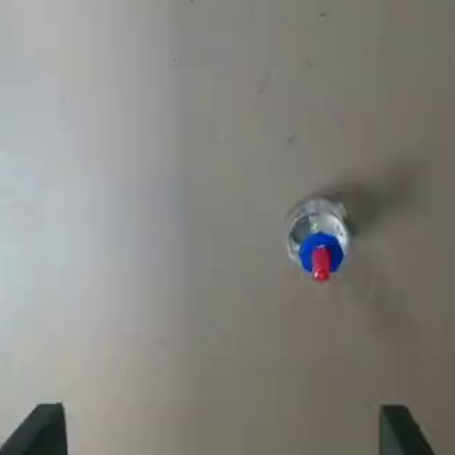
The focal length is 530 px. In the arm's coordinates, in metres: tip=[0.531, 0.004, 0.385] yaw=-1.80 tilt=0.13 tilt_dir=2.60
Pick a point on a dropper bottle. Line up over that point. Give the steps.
Dropper bottle: at (318, 241)
Going straight down, the gripper lands at: (264, 189)
Offset right in the picture ≈ 0.047 m
Offset up in the picture ≈ -0.025 m
Picture right, in the arm's axes = (cos(yaw), sin(yaw)) = (cos(-1.80), sin(-1.80)) = (-0.227, -0.974)
Picture up, in the arm's axes = (-sin(yaw), cos(yaw)) = (0.974, -0.227)
Move = offset right × picture right + offset up × picture up = 0.047 × (-0.227, -0.974) + (-0.025) × (0.974, -0.227) = (-0.035, -0.040) m
New position = tip + move = (0.531, 0.004) + (-0.035, -0.040) = (0.496, -0.036) m
Distance to move = √((-0.035)² + (-0.040)²) = 0.053 m
Lined up before the move (within 0.02 m)? 0.053 ≥ 0.02, so no
